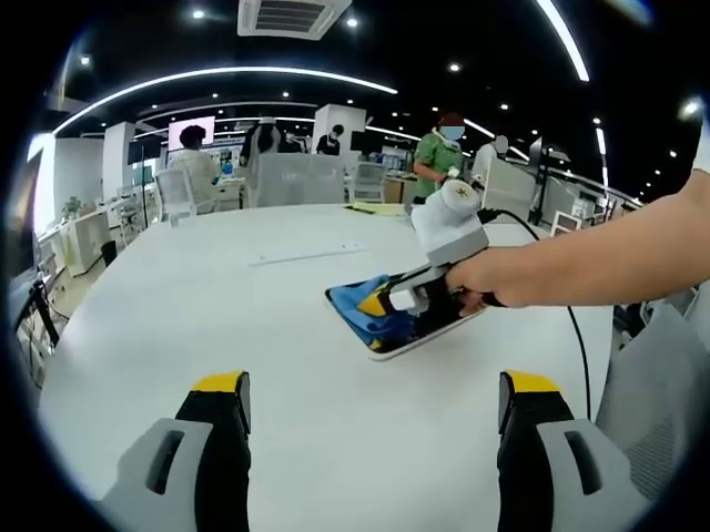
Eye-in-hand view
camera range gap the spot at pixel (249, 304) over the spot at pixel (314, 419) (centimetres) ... 14.4
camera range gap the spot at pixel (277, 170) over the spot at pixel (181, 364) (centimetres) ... 82.3
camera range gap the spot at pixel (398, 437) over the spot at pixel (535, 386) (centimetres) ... 9.3
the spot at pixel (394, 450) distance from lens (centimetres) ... 15.6
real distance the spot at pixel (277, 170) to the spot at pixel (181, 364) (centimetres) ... 104.4
